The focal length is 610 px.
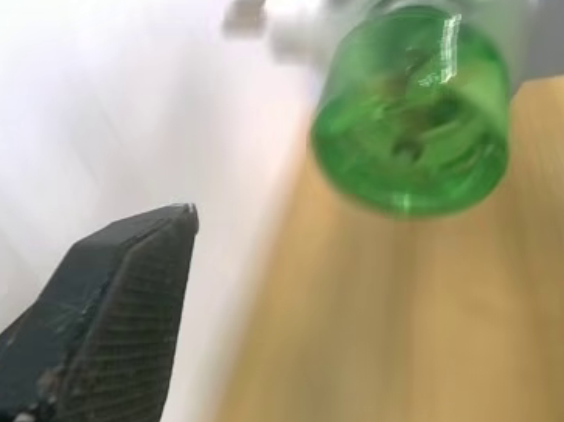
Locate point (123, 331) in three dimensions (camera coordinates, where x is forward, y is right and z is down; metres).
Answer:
(0.075, -0.018, 0.014)

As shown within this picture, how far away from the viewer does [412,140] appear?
0.14 meters

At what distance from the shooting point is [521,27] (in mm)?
144

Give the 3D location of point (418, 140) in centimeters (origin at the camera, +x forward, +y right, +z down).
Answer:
(13.7, 3.1, -1.6)

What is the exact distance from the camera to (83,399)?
66 millimetres

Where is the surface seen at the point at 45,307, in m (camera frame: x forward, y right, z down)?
(0.074, -0.027, 0.011)

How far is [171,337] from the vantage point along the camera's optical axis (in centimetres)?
9.4

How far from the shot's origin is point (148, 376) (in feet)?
0.28

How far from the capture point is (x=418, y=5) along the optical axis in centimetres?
14.2

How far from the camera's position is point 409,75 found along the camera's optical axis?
13.0 centimetres

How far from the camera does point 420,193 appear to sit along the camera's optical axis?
0.476 ft

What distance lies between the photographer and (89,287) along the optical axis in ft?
0.24
